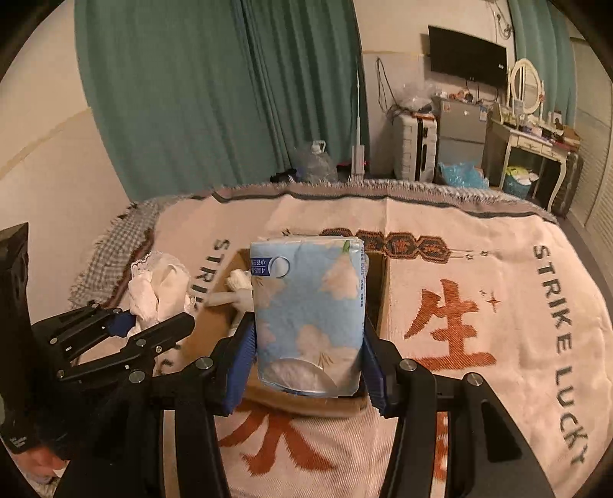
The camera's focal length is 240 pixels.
From the spot at (345, 428), how far is the blue tissue pack at pixel (308, 310)? Report lengths in centimeters. Digits only. 23.3
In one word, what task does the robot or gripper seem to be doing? Packing
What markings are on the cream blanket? It has large reddish-orange Chinese characters and dark English lettering that includes the words "STRIKE LUCKY".
So how far is the spot at (284, 170) from the spot at (479, 325)? Report lengths in centimeters. Digits only. 223.2
Straight-line distance, the cream blanket at pixel (479, 307) to the cloth at pixel (159, 289)? Report lengths in centimeters. Digits only. 43.5
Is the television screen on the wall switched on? No, it's dark.
